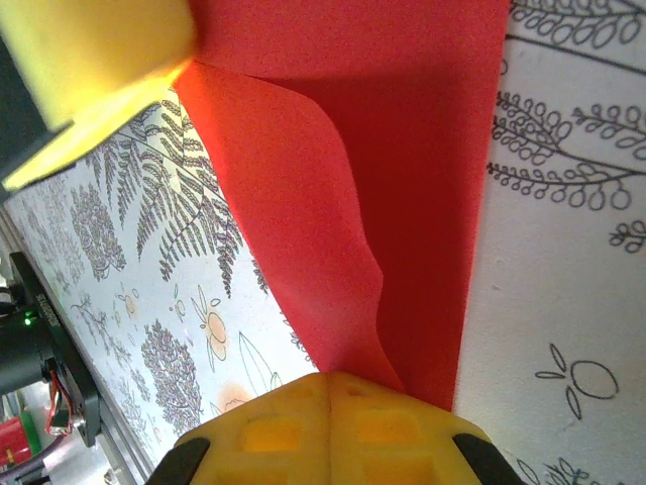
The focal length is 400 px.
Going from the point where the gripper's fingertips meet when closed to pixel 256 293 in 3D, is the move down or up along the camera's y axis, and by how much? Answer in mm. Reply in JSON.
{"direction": "up", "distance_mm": 21}

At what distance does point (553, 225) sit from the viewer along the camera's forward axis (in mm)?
54

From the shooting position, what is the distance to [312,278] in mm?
88

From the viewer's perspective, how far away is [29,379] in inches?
12.33

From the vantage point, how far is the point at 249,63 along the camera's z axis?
0.083m

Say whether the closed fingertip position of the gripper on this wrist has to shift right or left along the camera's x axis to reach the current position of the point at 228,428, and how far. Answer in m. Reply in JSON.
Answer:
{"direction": "left", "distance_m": 0.018}

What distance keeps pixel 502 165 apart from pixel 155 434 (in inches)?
8.73

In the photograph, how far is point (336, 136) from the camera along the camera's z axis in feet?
0.241

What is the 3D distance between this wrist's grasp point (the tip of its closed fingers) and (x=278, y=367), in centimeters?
2.2

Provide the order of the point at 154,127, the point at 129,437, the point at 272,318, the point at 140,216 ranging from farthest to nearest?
1. the point at 129,437
2. the point at 140,216
3. the point at 154,127
4. the point at 272,318

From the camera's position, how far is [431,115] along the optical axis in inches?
2.38

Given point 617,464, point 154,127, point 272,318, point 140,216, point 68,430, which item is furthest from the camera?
point 68,430

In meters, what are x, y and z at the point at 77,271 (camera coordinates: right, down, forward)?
(-0.156, 0.018, 0.245)

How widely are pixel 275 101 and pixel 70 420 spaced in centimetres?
34.2

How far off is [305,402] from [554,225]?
5.3cm

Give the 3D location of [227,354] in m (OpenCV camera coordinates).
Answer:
(-0.032, 0.037, 0.129)

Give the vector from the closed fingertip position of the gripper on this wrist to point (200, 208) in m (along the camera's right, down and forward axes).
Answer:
(-0.039, -0.046, 0.027)

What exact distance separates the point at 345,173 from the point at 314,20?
27 mm

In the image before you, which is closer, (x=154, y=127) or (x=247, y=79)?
(x=247, y=79)

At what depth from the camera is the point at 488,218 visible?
60 mm

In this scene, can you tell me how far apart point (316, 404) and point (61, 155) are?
8.3 centimetres

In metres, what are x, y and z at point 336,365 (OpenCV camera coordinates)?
(0.002, 0.028, 0.091)

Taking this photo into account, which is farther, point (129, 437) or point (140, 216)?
point (129, 437)

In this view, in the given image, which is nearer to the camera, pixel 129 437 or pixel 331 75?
pixel 331 75

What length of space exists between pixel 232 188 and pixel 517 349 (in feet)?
0.238

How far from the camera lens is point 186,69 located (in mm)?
98

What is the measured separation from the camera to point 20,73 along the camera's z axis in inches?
2.94
